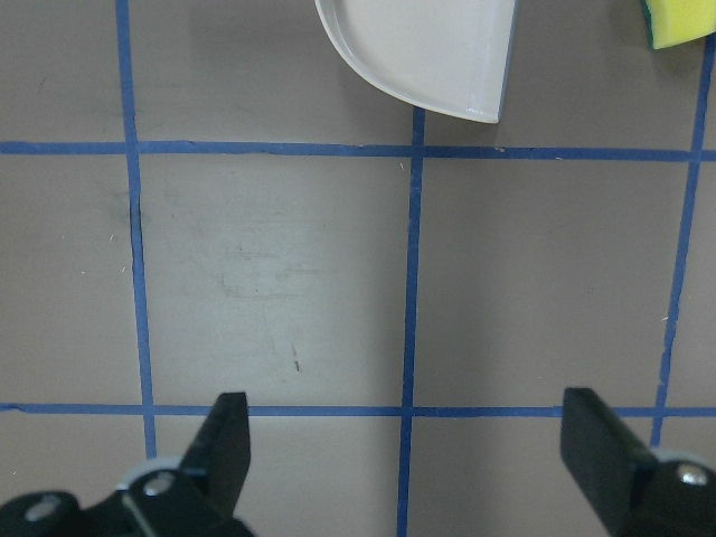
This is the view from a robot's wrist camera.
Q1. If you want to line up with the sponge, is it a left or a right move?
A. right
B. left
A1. A

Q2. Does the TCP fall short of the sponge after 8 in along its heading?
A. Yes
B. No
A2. A

